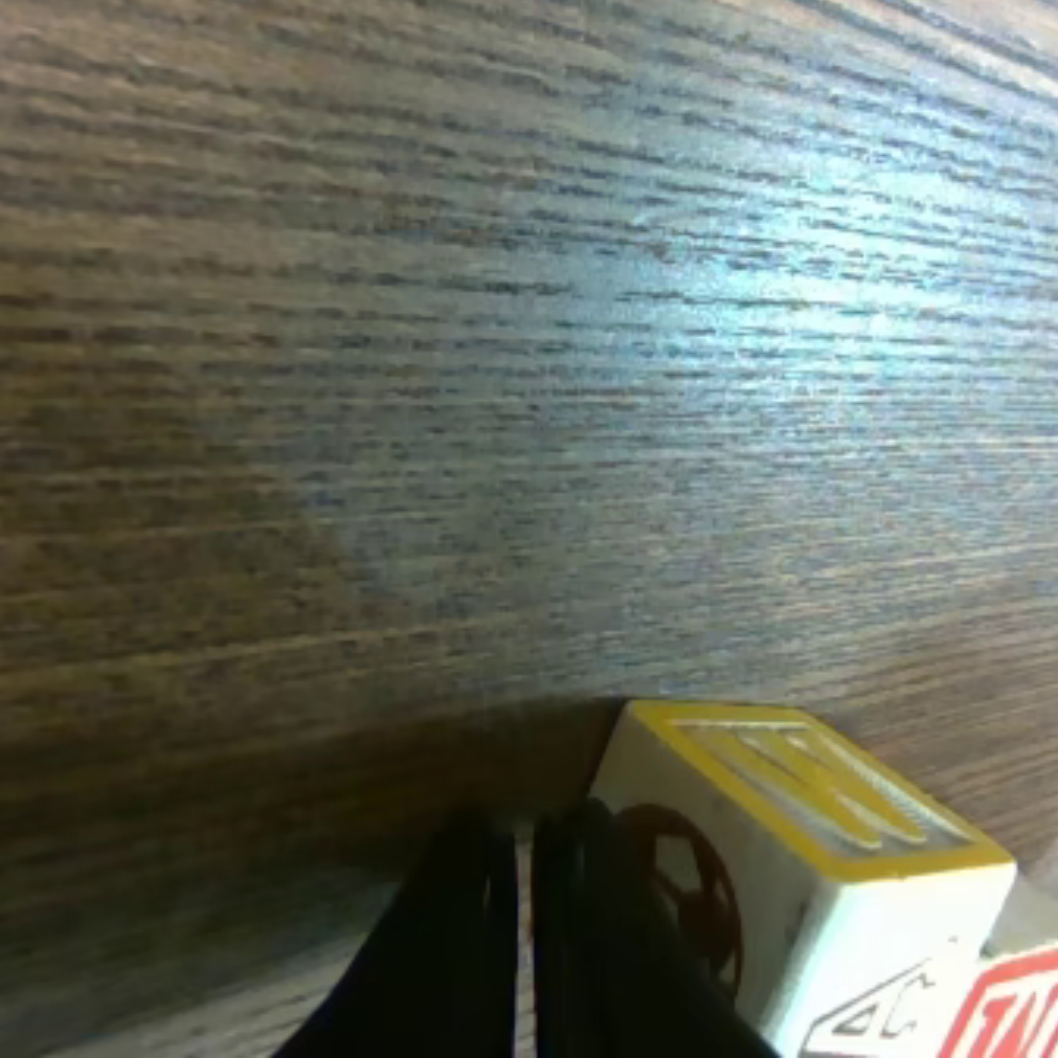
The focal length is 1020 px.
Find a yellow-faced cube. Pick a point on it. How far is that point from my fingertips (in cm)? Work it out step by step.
Where the fingertips would meet: pixel (527, 857), depth ≈ 9.5 cm
Yellow-faced cube: pixel (830, 883), depth ≈ 8.1 cm
Forward = object depth - fingertip depth = 8.1 - 9.5 = -1.4 cm
Right of the fingertips ≈ 2.4 cm
Down from the fingertips ≈ -0.3 cm
Total distance = sqrt(forward^2 + right^2 + down^2) = sqrt((-1.4)^2 + 2.4^2 + (-0.3)^2) = 2.8 cm
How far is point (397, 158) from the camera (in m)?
0.07
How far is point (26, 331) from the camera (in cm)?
6.3
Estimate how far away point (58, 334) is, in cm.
6.4
